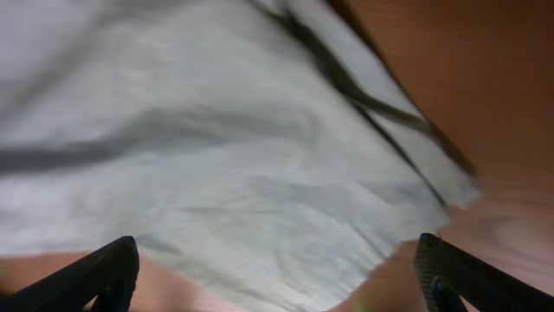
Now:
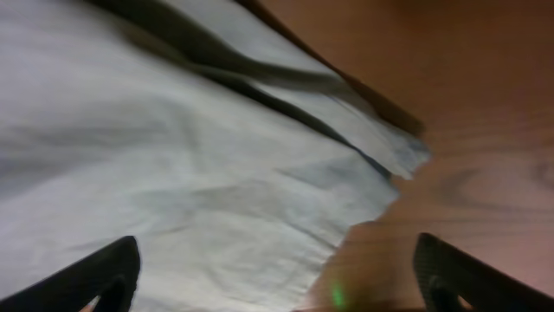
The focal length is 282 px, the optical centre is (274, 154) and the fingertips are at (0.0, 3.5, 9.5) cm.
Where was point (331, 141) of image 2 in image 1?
[409, 167]
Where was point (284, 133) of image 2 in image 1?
[377, 153]
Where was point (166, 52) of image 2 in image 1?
[329, 78]
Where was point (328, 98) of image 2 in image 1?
[416, 134]
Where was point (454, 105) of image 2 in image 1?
[506, 159]
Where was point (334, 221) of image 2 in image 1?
[390, 234]
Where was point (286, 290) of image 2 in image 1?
[334, 287]
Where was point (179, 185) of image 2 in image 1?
[283, 177]
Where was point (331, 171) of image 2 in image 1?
[400, 190]
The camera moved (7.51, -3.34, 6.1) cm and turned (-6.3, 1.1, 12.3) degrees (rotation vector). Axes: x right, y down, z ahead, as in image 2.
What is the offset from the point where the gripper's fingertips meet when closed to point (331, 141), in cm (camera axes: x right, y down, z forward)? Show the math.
Match in image 1: (409, 167)
Lens distortion: small
With the camera's turn undone = (409, 167) rotated by (6.3, -1.1, -12.3) degrees = (400, 108)
Disparity in x = 400 − 331 = 69 px
Pixels from centre = 400 − 274 = 126 px
Depth = (focal length × move right − pixels from centre × move ahead) / disparity = (282 × 7.51 − 126 × 6.1) / 69 = (2117.82 − 768.6) / 69 = 1349.22 / 69 = 19.6 cm
Right of the camera = (x − centre x) × depth / focal length = (331 − 274) × 19.6 / 282 = 4.0 cm
Down from the camera = (y − centre y) × depth / focal length = (141 − 154) × 19.6 / 282 = -0.9 cm
From the fingertips = (right, down, depth) − fingertips = (4.0, -0.9, 19.6) − (0.0, 3.5, 9.5) = (4.0, -4.4, 10.1) cm
Would the fingertips close on that exact spot? no
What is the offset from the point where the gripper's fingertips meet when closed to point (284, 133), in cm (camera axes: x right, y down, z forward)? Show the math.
Match in image 1: (377, 153)
Lens distortion: small
With the camera's turn undone = (377, 153) rotated by (6.3, -1.1, -12.3) degrees = (366, 101)
Disparity in x = 366 − 284 = 82 px
Pixels from centre = 366 − 274 = 92 px
Depth = (focal length × move right − pixels from centre × move ahead) / disparity = (282 × 7.51 − 92 × 6.1) / 82 = (2117.82 − 561.2) / 82 = 1556.62 / 82 = 19.0 cm
Right of the camera = (x − centre x) × depth / focal length = (284 − 274) × 19.0 / 282 = 0.7 cm
Down from the camera = (y − centre y) × depth / focal length = (133 − 154) × 19.0 / 282 = -1.4 cm
From the fingertips = (right, down, depth) − fingertips = (0.7, -1.4, 19.0) − (0.0, 3.5, 9.5) = (0.7, -4.9, 9.5) cm
Would the fingertips close on that exact spot? no
